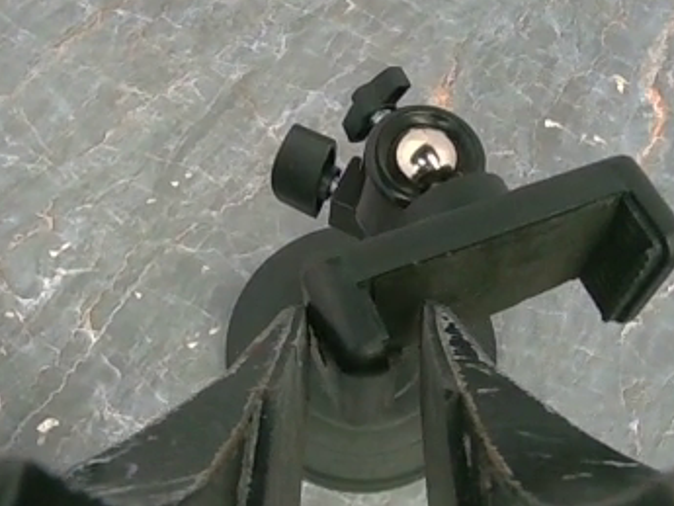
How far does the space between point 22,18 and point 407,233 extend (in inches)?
12.67

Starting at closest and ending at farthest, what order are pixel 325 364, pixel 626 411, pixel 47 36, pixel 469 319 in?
1. pixel 325 364
2. pixel 469 319
3. pixel 626 411
4. pixel 47 36

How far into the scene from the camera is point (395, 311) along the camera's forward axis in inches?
5.78

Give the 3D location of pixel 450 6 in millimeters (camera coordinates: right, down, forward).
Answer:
(60, -131, 402)

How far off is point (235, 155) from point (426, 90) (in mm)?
101

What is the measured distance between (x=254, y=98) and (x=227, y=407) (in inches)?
11.60

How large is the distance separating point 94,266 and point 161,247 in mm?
29

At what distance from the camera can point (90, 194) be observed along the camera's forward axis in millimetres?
352

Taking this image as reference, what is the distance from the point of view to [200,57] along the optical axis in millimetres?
383

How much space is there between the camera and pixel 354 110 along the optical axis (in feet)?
0.597

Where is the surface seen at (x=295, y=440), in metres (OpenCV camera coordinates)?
(-0.006, 0.029, 0.119)

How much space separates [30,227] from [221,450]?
29.0cm

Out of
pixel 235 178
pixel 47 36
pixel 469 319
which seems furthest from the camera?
pixel 47 36

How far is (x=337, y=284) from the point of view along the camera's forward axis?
13.6 centimetres

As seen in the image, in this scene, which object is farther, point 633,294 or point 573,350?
point 573,350

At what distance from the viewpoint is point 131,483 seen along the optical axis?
72 mm

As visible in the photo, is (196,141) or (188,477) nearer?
(188,477)

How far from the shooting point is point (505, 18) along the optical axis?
1.313 ft

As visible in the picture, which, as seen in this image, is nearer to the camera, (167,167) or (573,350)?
(573,350)

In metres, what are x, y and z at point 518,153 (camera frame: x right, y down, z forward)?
(0.089, -0.049, 0.368)

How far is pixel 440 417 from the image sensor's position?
106mm

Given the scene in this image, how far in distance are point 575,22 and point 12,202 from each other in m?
0.296

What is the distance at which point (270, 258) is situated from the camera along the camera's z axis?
1.101 feet
